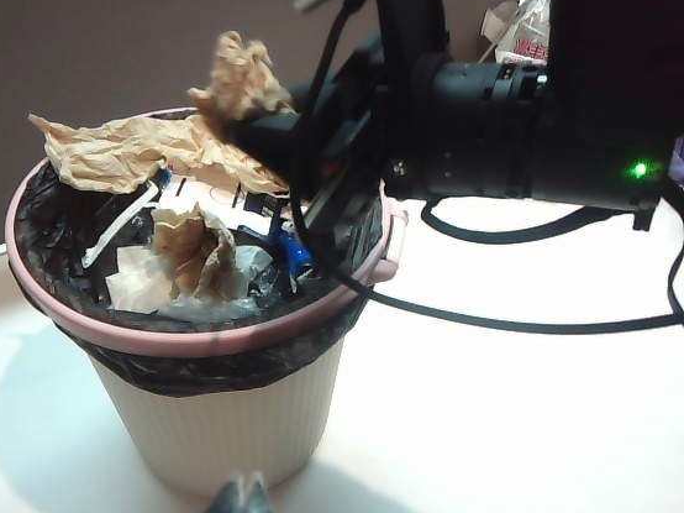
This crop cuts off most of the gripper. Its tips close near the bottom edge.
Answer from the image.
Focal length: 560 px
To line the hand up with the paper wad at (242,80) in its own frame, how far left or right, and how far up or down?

left 2.2 cm, up 2.9 cm

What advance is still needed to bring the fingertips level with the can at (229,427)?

22.7 cm

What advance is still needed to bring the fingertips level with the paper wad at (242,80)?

23.0 cm

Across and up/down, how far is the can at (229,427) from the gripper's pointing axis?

left 4.2 cm, down 20.1 cm

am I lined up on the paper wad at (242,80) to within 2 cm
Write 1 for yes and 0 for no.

0

